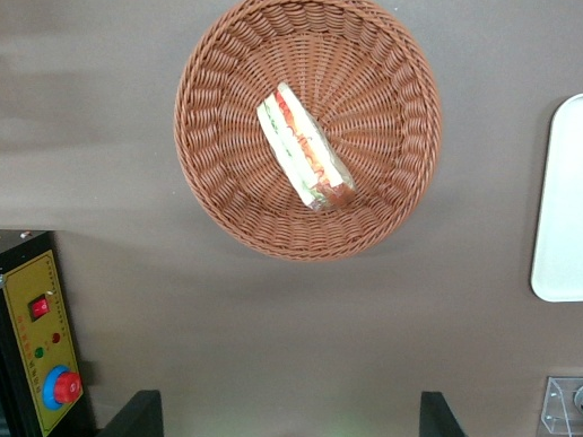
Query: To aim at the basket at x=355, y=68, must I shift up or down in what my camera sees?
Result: up
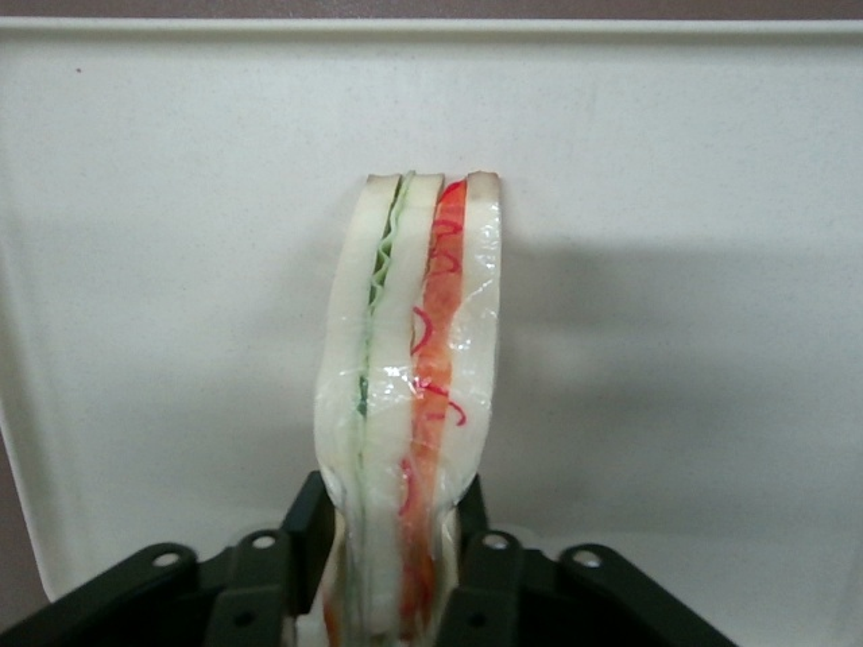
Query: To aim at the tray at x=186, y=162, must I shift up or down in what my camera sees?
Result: up
